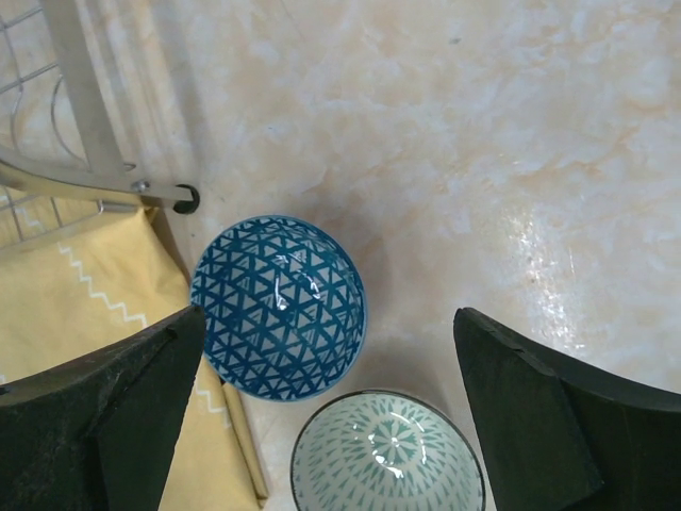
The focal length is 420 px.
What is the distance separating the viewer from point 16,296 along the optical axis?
13.92 inches

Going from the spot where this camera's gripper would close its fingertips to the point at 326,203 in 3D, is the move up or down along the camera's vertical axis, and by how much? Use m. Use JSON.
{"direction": "up", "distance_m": 0.060}

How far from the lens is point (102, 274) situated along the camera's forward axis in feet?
1.052

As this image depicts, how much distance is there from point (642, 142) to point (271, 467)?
0.345m

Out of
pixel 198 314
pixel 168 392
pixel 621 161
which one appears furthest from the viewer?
pixel 621 161

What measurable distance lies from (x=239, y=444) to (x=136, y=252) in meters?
0.166

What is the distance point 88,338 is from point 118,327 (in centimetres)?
3.1

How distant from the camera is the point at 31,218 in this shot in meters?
0.339

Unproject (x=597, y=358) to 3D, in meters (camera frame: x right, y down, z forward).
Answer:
(0.166, 0.064, 0.267)

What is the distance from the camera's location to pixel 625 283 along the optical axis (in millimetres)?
260

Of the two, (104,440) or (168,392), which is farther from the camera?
(168,392)

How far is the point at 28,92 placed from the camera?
356 mm

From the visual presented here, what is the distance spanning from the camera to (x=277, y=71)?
303 mm

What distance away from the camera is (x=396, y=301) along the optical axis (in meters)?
0.295

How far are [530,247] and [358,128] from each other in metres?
0.142

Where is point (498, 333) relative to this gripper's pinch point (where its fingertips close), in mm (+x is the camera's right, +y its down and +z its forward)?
(48, 1, -33)

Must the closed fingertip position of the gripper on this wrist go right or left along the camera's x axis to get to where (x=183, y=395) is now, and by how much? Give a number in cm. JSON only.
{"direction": "left", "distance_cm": 4.5}

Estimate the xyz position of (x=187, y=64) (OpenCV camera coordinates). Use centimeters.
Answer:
(-11.8, -15.0, 32.0)

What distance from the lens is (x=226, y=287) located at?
0.290 m

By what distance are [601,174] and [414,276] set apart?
0.440 ft

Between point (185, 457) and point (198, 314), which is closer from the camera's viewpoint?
point (198, 314)

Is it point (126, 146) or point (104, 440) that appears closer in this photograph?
point (104, 440)

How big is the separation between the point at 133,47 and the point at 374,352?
0.305 meters

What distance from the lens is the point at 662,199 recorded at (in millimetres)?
252

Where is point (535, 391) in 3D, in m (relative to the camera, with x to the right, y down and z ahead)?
(0.043, 0.029, 0.091)

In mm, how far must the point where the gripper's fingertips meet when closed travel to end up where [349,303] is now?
132

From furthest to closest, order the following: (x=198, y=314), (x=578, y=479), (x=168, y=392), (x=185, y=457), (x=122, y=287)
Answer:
1. (x=185, y=457)
2. (x=122, y=287)
3. (x=198, y=314)
4. (x=168, y=392)
5. (x=578, y=479)
